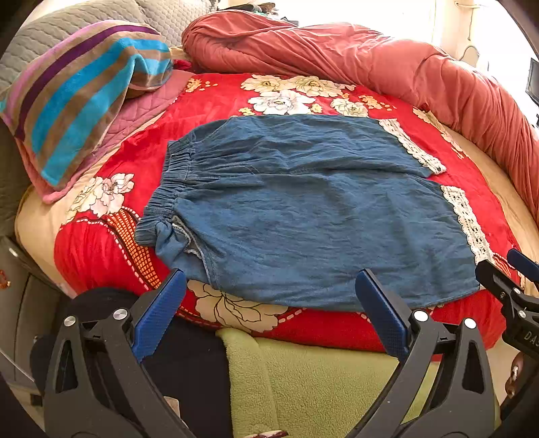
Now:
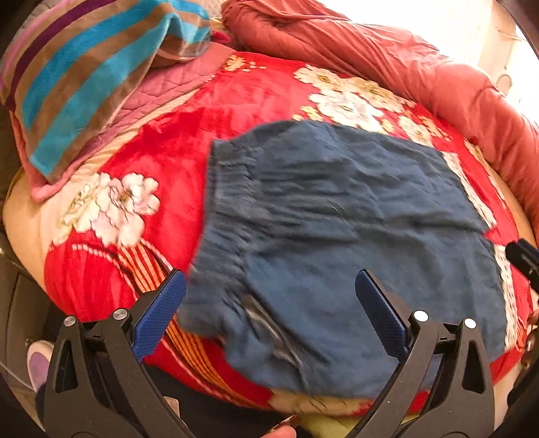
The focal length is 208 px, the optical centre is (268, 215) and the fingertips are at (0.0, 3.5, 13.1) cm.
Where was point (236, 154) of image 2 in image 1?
[182, 148]
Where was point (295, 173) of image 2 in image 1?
[220, 151]
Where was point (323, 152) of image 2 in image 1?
[244, 135]
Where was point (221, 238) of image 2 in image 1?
[165, 191]
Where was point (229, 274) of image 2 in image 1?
[165, 207]
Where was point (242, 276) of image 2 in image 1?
[172, 207]
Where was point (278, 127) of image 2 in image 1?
[215, 126]
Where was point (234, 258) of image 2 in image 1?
[170, 199]
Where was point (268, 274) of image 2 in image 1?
[191, 207]
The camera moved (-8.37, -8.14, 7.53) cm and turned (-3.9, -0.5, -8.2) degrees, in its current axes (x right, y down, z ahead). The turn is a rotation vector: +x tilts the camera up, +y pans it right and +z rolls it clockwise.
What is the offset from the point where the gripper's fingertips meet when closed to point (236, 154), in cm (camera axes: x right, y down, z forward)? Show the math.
In image 1: (182, 148)
Lens distortion: too large to triangulate
Estimated depth ≈ 22.5 cm
Right of the camera ≈ -3.6 cm
Down from the camera ≈ -6.8 cm
From the fingertips = (right, down, depth) − fingertips = (-3.6, -6.8, 22.5) − (0.0, 3.5, 13.1) = (-3.6, -10.3, 9.4) cm
Would the fingertips close on that exact spot? no
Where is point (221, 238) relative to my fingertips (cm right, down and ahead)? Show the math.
In image 1: (165, 191)
Lens distortion: small
Without the rotation = (165, 191) rotated by (3.9, 0.5, 8.2) degrees = (171, 162)
Shift in y = 162 − 238 = -76 px
Pixels from centre = 162 − 215 = -53 px
Depth = (focal length × move down − pixels from centre × move ahead) ÷ shift = (208 × (-8.14) − (-53) × 7.53) ÷ (-76) = (-1693.12 − (-399.09)) ÷ (-76) = -1294.03 ÷ (-76) = 17.0 cm
Right of the camera = (x − centre x) × depth ÷ focal length = (221 − 268) × 17.0 ÷ 208 = -3.8 cm
Down from the camera = (y − centre y) × depth ÷ focal length = (238 − 215) × 17.0 ÷ 208 = 1.9 cm
From the fingertips = (right, down, depth) − fingertips = (-3.8, 1.9, 17.0) − (0.0, 3.5, 13.1) = (-3.8, -1.6, 3.9) cm
Would the fingertips close on that exact spot? no
